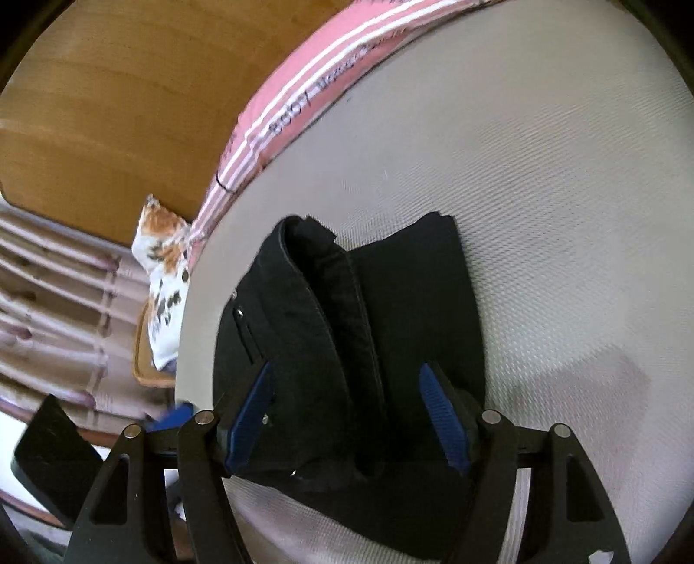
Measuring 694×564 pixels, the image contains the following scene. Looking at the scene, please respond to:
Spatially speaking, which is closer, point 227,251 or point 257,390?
point 257,390

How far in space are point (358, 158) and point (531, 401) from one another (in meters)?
0.256

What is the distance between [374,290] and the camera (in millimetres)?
178

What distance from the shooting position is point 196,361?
19.52 inches

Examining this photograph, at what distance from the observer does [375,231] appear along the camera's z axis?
8.04 inches

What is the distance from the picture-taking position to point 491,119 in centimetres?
14.5

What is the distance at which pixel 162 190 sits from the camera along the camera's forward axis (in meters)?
0.689

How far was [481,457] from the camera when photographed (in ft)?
0.187

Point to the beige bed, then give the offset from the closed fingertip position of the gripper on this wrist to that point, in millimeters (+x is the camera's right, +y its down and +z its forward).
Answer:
[543, 195], offset (111, -93, -16)

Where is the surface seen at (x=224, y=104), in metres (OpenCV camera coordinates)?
(-0.284, -0.448, 0.467)

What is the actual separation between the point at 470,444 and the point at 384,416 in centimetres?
8.5

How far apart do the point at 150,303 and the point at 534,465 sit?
1225mm

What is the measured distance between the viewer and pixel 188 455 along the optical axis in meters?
0.053

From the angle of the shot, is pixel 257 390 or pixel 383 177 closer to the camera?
pixel 257 390

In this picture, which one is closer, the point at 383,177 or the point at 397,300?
the point at 397,300

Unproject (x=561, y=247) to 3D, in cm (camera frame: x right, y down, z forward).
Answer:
(11.1, -2.4, 10.2)

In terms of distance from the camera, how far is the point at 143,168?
0.583 meters

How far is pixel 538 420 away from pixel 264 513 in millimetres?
269
